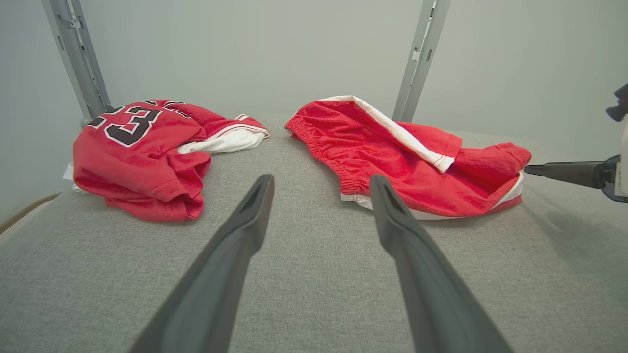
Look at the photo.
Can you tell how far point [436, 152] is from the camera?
13.3 in.

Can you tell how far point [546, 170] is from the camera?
11.4 in.

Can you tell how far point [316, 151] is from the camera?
13.7 in.

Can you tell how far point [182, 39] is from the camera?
27.5 in.

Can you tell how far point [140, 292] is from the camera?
7.4 in.

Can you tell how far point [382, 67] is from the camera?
29.7 in.

